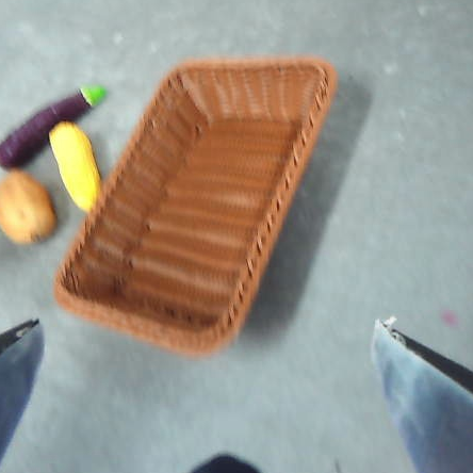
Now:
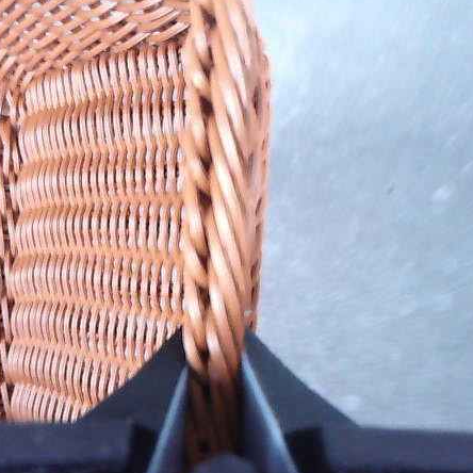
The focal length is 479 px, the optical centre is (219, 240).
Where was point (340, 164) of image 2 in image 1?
hidden
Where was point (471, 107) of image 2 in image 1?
[405, 9]
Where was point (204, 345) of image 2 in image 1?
moved
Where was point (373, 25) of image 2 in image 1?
out of view
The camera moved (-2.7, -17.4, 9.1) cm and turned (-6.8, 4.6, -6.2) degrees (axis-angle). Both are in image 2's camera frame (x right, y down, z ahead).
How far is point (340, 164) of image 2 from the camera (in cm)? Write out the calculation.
Match in image 1: hidden, so can't triangulate
Estimated depth: about 42.4 cm
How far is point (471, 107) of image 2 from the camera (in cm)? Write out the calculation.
Match in image 1: (405, 9)
Lens distortion: small
Without the rotation = (405, 9) rotated by (6.8, -4.6, 6.2) degrees = (400, -36)
Shift in y = -36 - 107 = -143 px
Pixels from centre = -36 - 240 = -276 px
Depth = (focal length * move down - pixels from centre * move ahead) / shift = (479 * (-17.4) - (-276) * 9.1) / (-143) = (-8334.6 - (-2511.6)) / (-143) = -5823 / (-143) = 40.7 cm
